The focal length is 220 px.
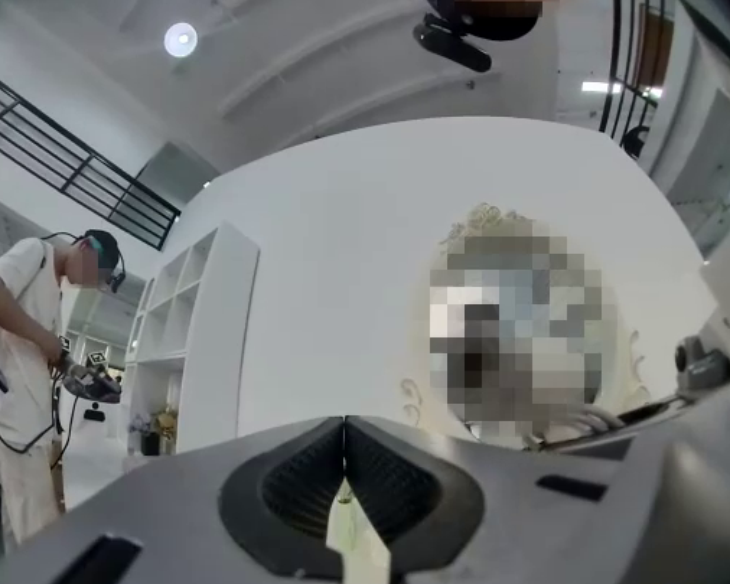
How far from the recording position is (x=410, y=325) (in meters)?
0.573

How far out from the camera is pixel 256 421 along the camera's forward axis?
65.4 cm

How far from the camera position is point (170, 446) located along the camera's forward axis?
0.703 m

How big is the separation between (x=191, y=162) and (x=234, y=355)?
4.520m

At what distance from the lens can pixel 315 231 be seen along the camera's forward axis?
3.069 feet

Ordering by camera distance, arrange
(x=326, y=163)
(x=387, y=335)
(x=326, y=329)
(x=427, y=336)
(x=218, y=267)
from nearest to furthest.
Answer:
(x=427, y=336), (x=387, y=335), (x=326, y=329), (x=218, y=267), (x=326, y=163)

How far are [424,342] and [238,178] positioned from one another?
231.7 cm

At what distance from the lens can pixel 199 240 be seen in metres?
0.939

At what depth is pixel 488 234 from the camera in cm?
57.9

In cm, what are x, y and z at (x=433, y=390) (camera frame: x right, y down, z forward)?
(16.3, 22.6, 47.1)

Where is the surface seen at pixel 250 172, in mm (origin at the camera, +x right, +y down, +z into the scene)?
(-1057, -1161, 1754)

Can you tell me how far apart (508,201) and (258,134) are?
517.4cm

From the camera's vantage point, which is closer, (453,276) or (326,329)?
(453,276)

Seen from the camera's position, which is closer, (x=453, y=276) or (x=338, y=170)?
(x=453, y=276)

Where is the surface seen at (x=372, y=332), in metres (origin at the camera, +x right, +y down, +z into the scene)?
(0.024, 0.118, 0.627)

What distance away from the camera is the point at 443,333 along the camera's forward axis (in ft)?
1.820

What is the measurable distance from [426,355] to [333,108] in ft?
16.071

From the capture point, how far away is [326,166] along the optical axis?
3.800 feet

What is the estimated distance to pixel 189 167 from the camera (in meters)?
3.100

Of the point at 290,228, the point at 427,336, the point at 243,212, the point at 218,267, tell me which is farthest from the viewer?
the point at 243,212

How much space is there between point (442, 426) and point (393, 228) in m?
0.624

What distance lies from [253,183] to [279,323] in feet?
4.636

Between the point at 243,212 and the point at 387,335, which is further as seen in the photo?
the point at 243,212
